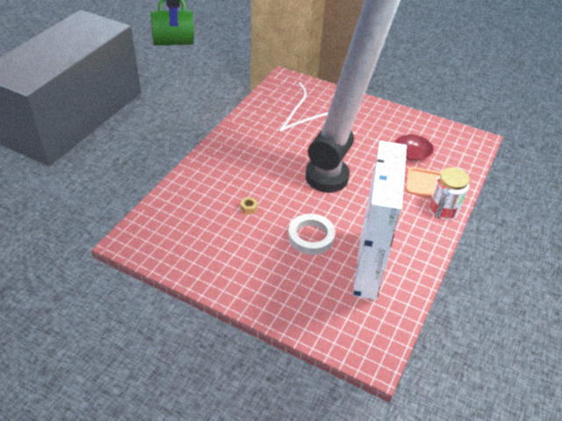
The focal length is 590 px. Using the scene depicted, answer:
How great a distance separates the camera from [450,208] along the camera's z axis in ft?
4.710

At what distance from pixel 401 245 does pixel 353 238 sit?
4.54 inches

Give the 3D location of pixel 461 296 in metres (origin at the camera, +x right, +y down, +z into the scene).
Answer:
(0.658, 0.312, 2.154)

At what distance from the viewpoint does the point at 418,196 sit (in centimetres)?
152.9

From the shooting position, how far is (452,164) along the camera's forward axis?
1623 mm

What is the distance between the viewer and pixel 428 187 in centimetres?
154.9

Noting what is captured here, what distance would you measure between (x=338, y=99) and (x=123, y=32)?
1.680 metres

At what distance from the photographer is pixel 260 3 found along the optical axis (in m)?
2.557

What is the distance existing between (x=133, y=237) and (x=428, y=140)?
0.850 metres

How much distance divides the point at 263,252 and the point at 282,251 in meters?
0.043

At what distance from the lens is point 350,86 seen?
1299mm

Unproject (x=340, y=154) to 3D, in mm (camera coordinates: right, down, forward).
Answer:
(144, -136, 1431)

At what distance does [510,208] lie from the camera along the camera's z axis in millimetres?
2487

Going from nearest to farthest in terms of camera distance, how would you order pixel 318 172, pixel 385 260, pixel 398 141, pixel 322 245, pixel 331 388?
pixel 385 260 → pixel 322 245 → pixel 318 172 → pixel 398 141 → pixel 331 388

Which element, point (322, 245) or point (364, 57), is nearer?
point (364, 57)

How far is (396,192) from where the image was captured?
111.5 cm

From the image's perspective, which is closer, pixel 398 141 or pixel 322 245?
pixel 322 245

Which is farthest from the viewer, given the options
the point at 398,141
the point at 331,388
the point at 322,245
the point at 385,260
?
the point at 331,388

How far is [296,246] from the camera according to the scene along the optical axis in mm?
1377

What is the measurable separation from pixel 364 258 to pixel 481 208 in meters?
1.448

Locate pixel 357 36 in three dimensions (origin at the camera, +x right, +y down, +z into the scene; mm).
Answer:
(159, -361, 1219)

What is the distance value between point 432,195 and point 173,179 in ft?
2.183
